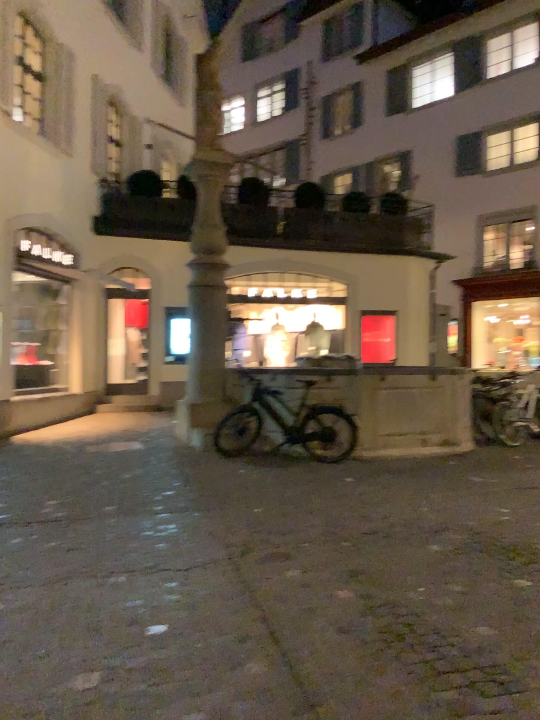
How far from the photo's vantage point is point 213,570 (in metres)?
3.58

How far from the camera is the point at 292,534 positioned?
14.3 feet

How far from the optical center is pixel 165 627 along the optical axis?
9.26 feet

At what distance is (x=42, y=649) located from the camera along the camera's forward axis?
2619 millimetres

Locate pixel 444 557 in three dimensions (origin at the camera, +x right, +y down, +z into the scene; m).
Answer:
(1.13, 1.32, 3.84)

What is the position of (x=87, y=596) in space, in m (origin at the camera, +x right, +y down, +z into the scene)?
(-0.97, 1.31, 3.20)

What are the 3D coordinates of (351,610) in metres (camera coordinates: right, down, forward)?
(0.42, 1.30, 3.03)

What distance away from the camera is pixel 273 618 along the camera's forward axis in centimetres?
292

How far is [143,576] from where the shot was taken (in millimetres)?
3482

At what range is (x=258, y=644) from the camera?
8.73 ft

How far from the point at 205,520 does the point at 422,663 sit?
96.7 inches

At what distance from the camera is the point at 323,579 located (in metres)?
3.45

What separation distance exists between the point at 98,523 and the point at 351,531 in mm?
1929

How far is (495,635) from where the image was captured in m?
2.77
